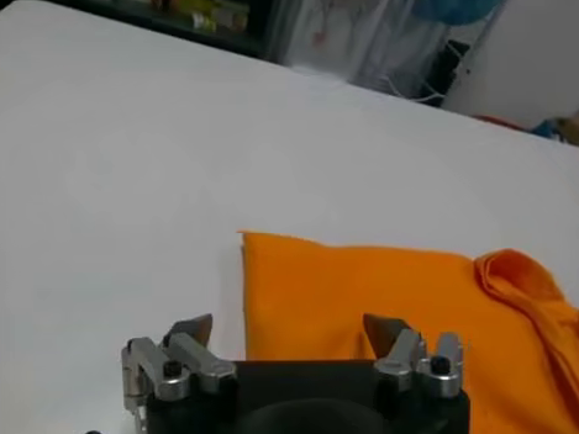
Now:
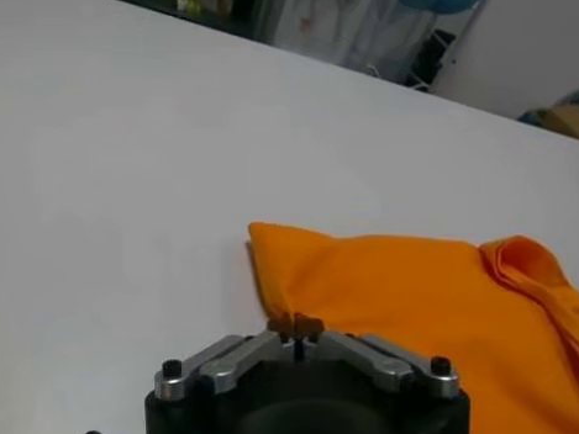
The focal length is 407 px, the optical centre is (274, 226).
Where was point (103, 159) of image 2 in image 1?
[110, 176]
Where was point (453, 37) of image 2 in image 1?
[467, 47]
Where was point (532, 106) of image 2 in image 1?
[551, 115]
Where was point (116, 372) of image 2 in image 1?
[114, 374]
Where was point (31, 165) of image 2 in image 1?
[44, 183]
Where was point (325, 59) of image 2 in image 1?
[338, 72]
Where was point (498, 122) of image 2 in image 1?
[504, 134]
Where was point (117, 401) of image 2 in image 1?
[113, 400]
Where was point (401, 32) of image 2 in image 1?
[415, 44]
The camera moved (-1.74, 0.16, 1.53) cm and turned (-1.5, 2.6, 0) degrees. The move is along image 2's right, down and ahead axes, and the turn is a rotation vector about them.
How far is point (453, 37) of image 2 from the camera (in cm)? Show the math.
In image 1: (467, 47)
Lens distortion: small
Corrected for the turn = (467, 47) rotated by (1.5, -2.6, 0) degrees = (447, 38)
Disparity in x = 447 − 453 = -6 px, too small to triangulate
Depth ≈ 179.4 cm
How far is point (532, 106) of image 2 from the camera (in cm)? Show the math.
In image 1: (551, 115)
Lens distortion: small
Corrected for the turn = (551, 115) rotated by (1.5, -2.6, 0) degrees = (527, 107)
Disparity in x = 527 − 532 = -5 px, too small to triangulate
Depth ≈ 221.0 cm
